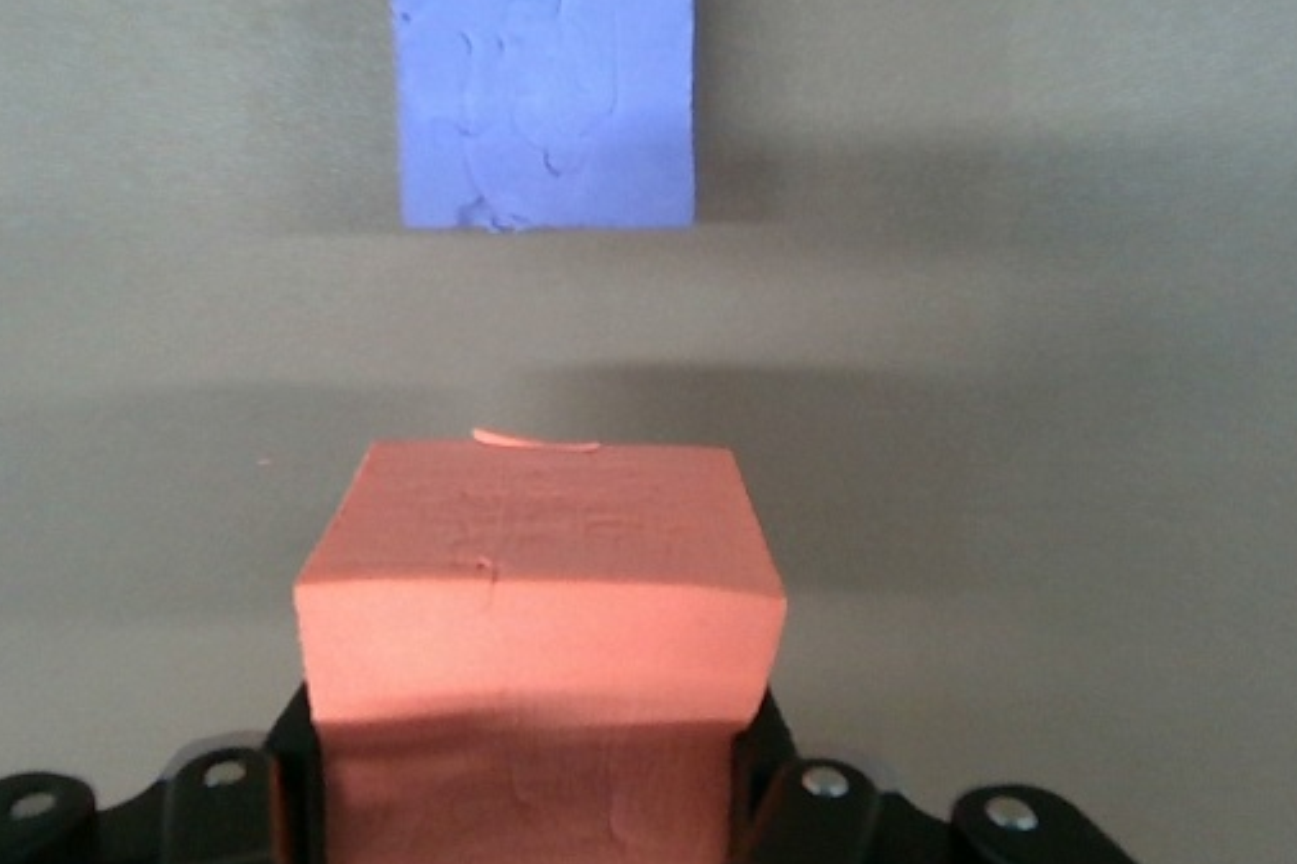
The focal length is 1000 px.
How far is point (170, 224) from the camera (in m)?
0.265
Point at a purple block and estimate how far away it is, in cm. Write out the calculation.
Pixel: (542, 42)
Opposite edges: (397, 83), (689, 78)
Apparent size = sqrt((689 - 397)^2 + (83 - 78)^2) = 292 px
Actual size ≈ 5.9 cm
Depth = focal length * actual size / apparent size = 1000 * 5.9 / 292 = 20.2 cm
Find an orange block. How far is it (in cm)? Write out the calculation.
Pixel: (542, 626)
Opposite edges: (311, 697), (760, 697)
Apparent size = 760 - 311 = 449 px
Actual size ≈ 5.8 cm
Depth = focal length * actual size / apparent size = 1000 * 5.8 / 449 = 12.9 cm
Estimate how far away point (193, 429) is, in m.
0.277
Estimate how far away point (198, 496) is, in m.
0.281
